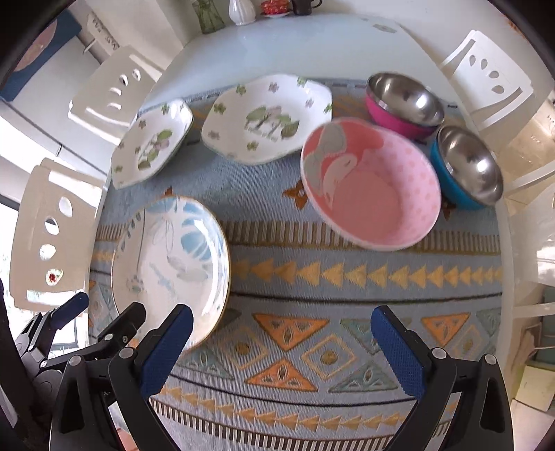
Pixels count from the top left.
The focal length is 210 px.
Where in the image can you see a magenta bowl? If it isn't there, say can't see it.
(402, 101)
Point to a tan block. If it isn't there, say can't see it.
can't see it
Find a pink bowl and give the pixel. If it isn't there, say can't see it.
(371, 184)
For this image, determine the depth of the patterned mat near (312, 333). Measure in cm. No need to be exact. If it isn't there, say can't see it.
23
